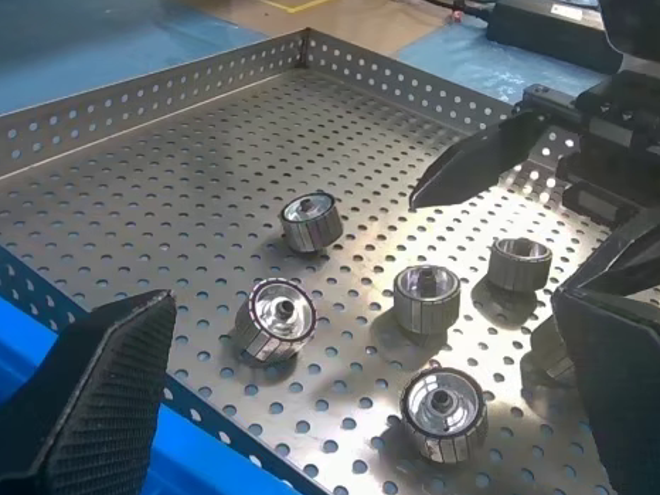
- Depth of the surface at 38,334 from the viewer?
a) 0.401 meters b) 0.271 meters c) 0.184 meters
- c) 0.184 meters
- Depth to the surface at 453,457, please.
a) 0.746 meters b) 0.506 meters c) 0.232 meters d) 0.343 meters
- c) 0.232 meters
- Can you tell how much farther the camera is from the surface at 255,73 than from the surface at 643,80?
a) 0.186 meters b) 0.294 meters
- b) 0.294 meters
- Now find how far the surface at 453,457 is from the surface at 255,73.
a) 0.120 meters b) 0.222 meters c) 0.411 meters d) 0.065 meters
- c) 0.411 meters
